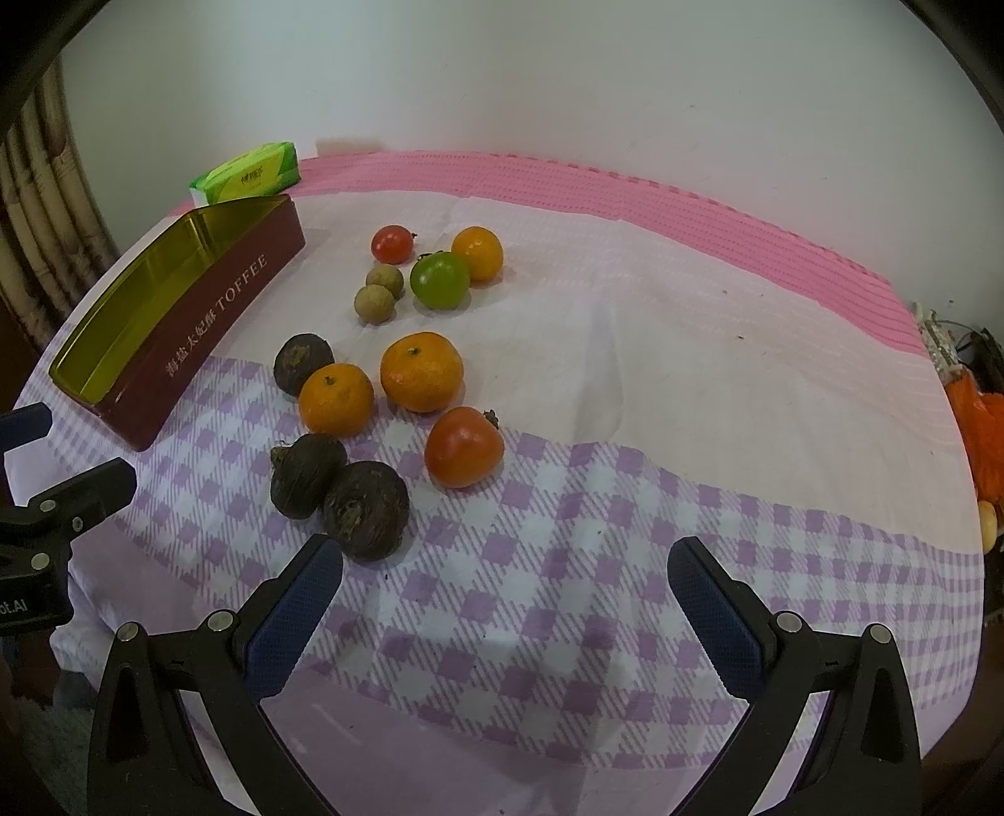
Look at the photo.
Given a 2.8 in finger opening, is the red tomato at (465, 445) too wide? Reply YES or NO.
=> NO
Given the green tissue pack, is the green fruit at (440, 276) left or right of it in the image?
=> right
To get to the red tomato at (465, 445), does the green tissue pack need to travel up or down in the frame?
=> down
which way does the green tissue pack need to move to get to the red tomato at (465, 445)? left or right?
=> right
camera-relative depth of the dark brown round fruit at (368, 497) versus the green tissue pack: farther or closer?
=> closer
